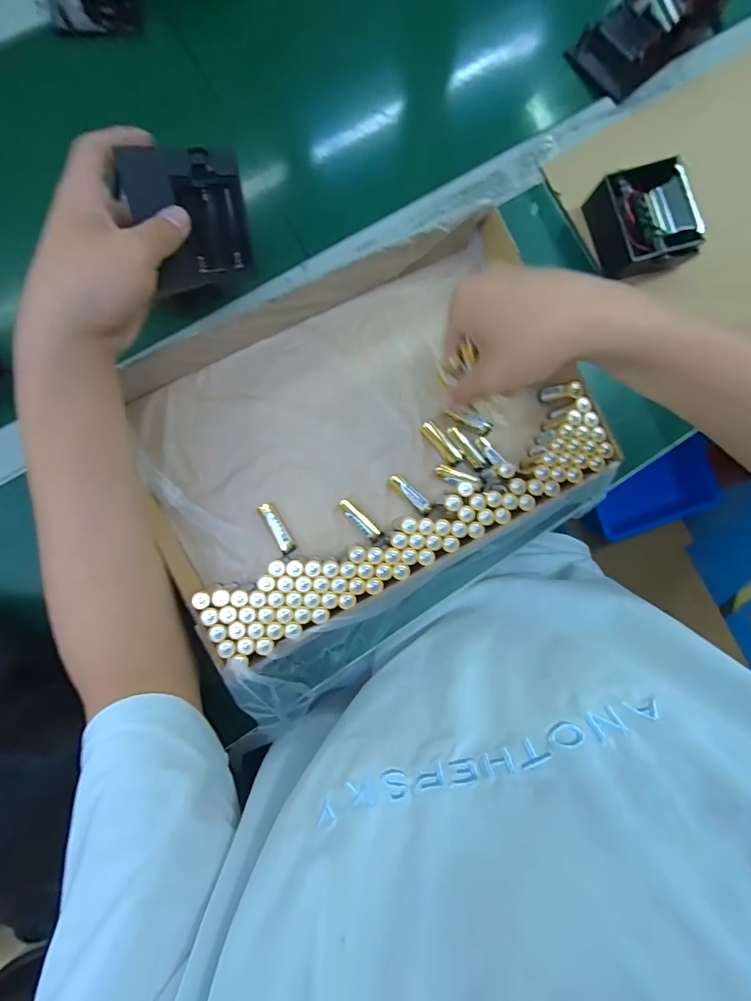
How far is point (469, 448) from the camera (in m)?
0.388
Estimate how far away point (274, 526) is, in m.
0.374
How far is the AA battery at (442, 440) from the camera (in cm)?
39.4
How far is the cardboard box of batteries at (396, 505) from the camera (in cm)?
37.6
